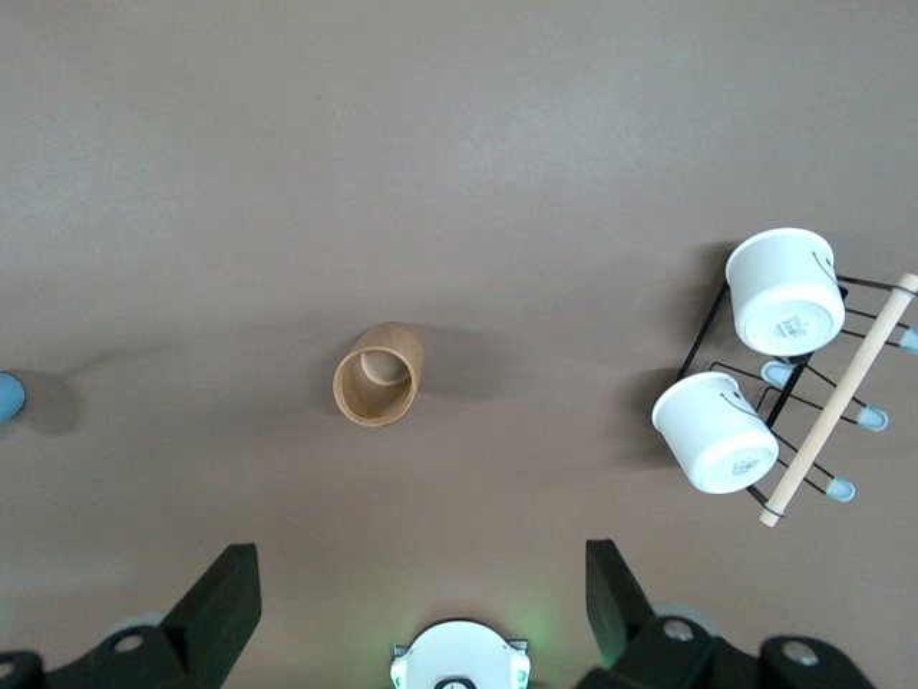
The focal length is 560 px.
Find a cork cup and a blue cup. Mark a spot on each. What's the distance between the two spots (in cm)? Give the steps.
Cork cup: at (379, 378), depth ~ 63.0 cm
Blue cup: at (7, 395), depth ~ 63.4 cm
Difference in the image plane ~ 43.1 cm
Depth difference = 63.4 - 63.0 = 0.4 cm
Distance = sqrt(difference in the image plane**2 + depth difference**2) = sqrt(43.1**2 + 0.4**2) = 43.1 cm
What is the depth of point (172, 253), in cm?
62.8
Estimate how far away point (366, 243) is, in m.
0.622
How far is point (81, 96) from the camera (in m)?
0.588
